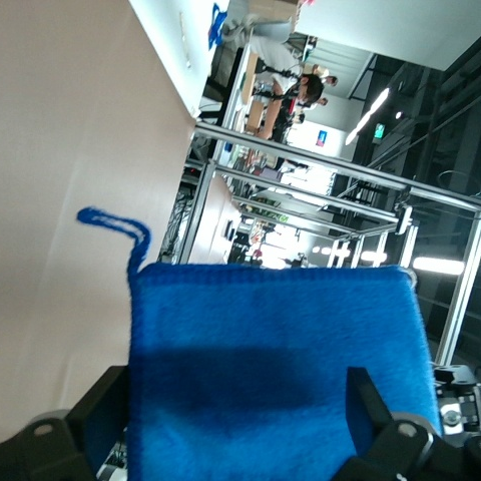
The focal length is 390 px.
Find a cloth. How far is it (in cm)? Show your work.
Location: (243, 351)
Opposite edges: (131, 344), (426, 344)
Apparent size = 426 - 131 = 295 px
Physical size ≈ 11.9 cm
Distance from the camera = focal length * physical size / apparent size = 390 * 11.9 / 295 = 15.7 cm
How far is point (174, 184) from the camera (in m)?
1.477
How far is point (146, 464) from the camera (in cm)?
13.7
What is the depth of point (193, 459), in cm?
14.1
